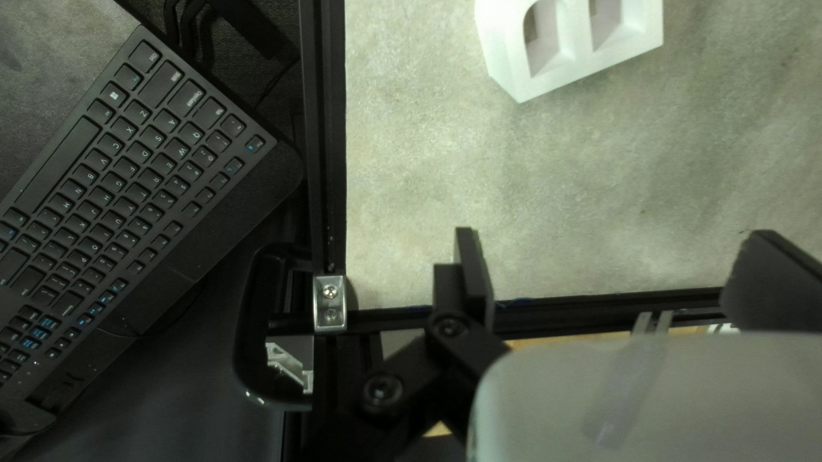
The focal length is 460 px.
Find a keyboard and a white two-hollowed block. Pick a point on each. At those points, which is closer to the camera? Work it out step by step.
Keyboard: pixel (158, 145), depth: about 37.7 cm
White two-hollowed block: pixel (552, 44), depth: about 19.7 cm
Comparison: 19.7 < 37.7
Answer: white two-hollowed block
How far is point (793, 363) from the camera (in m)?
0.075
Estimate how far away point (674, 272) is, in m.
0.330
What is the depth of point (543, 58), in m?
0.195
